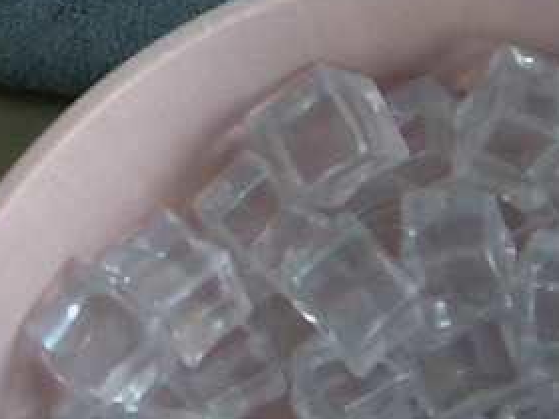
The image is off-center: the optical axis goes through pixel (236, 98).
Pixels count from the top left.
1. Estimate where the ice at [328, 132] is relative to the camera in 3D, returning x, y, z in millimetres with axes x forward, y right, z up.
(188, 19, -7)
